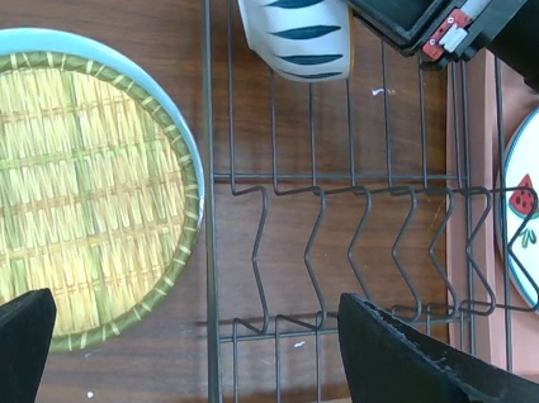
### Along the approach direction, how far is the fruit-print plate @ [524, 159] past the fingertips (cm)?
21.4 cm.

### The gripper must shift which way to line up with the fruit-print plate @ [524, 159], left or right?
Right.

